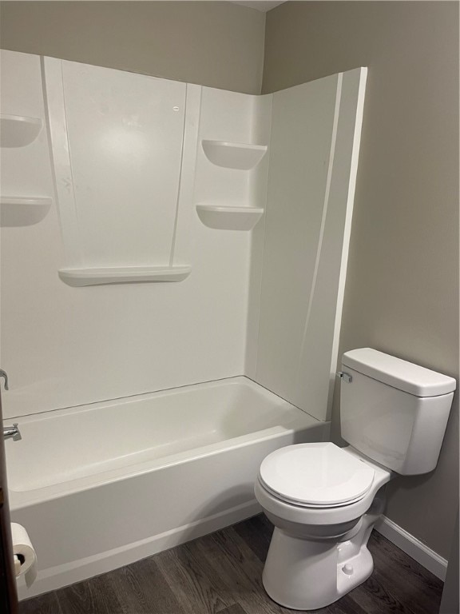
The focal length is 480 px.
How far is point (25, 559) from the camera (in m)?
0.925
